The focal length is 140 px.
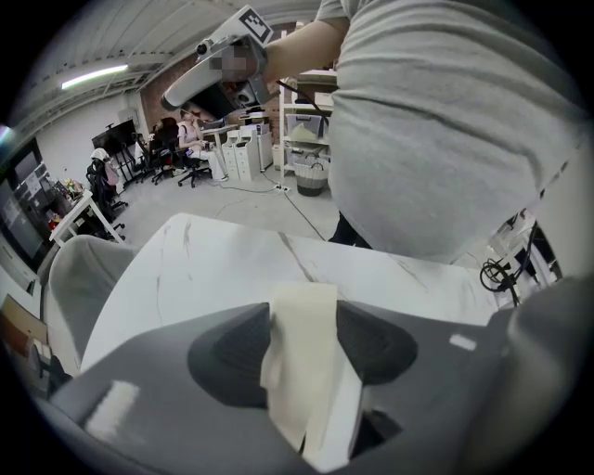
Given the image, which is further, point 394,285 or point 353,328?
point 394,285

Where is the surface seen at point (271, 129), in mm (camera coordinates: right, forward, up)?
(-525, 2132, 1883)

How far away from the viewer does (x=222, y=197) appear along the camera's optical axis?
1.70 m

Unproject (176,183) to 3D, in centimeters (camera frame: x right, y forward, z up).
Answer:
(-235.4, 204.4, 96.8)

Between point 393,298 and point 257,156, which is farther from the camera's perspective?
point 257,156

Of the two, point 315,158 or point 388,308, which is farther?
point 315,158

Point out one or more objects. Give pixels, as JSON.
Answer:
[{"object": "cream glasses case", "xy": [302, 353]}]

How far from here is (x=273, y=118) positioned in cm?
200.3

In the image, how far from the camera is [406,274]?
173 mm

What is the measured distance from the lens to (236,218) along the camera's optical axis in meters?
1.44

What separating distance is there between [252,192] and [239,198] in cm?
20.1

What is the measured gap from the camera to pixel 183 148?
1454mm

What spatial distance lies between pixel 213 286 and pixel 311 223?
51.70 inches

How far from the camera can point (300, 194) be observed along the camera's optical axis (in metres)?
1.78

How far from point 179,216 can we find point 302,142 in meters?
1.99

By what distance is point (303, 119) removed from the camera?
1.36m

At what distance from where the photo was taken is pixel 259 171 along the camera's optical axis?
217.9 cm

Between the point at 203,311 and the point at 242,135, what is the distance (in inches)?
91.36
